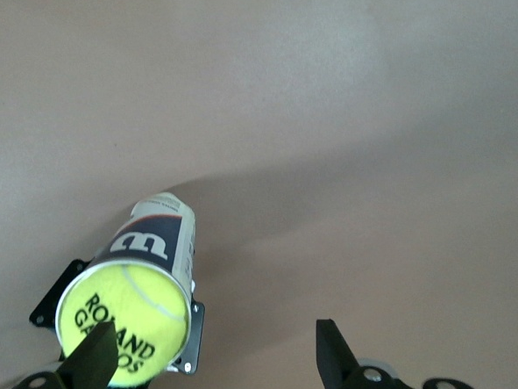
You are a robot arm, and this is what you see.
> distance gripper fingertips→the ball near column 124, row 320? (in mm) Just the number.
56
